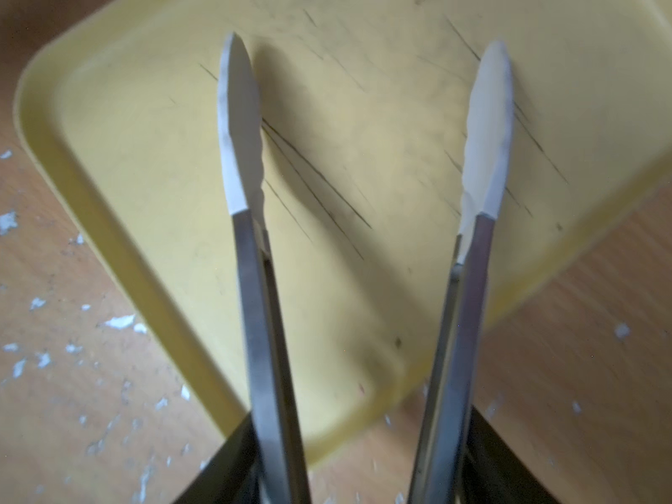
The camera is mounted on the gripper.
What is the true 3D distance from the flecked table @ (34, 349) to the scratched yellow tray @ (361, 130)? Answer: 0.188 meters.
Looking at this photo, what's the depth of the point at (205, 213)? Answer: 0.144 meters.
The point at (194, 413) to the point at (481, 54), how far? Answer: 0.224 meters.
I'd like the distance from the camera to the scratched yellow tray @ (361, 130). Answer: 0.143 meters.
